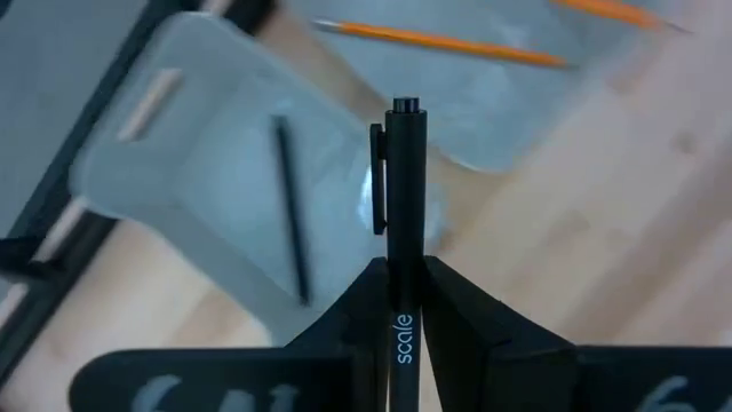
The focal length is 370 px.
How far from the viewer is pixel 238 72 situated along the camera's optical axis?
0.274 meters

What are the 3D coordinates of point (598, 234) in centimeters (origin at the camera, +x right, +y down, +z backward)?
(16.2, 1.6, -26.0)

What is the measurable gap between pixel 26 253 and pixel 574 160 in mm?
434

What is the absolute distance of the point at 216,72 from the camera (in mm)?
260

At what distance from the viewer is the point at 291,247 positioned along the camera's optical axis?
0.947 ft

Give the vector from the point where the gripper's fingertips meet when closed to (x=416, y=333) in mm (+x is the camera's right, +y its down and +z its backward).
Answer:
(3, 15, 7)

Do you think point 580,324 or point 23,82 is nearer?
point 580,324

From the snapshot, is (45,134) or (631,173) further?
(45,134)

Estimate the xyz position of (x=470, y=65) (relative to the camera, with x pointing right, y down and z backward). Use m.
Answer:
(0.073, -0.105, -0.267)

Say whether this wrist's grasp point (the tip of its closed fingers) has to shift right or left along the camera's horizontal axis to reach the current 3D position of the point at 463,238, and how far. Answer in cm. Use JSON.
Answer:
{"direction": "right", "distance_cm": 5.9}

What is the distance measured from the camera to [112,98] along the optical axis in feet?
0.999

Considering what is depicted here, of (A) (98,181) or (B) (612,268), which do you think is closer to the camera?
(A) (98,181)

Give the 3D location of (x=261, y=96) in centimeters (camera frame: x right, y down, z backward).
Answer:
(-8.4, -8.9, -28.8)

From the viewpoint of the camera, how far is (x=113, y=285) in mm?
314

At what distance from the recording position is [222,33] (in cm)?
22.1

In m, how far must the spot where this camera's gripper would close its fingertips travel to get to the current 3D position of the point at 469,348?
0.043

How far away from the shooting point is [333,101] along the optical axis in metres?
0.283

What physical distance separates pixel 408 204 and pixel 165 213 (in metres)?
0.233

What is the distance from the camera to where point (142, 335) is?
1.021 feet

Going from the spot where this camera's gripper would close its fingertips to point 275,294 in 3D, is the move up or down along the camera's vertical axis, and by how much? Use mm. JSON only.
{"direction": "down", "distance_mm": 43}

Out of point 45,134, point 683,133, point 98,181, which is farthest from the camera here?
point 45,134

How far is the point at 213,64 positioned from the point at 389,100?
0.125 metres

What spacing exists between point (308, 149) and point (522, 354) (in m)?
0.250

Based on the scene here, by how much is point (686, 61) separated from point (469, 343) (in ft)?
0.972

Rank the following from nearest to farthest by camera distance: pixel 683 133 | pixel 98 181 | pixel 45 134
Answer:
1. pixel 98 181
2. pixel 683 133
3. pixel 45 134

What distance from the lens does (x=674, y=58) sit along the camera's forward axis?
9.86 inches

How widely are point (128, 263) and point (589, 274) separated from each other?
1.192 feet
